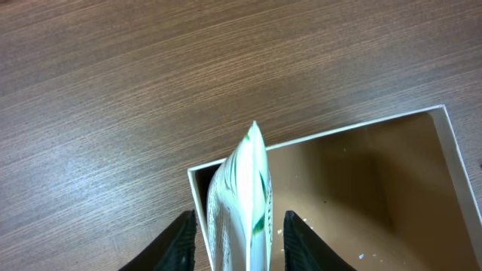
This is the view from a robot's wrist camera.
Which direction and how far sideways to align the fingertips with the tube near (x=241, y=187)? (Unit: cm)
Right 0.1cm.
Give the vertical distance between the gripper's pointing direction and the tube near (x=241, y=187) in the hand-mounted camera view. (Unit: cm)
Up 2.2cm.
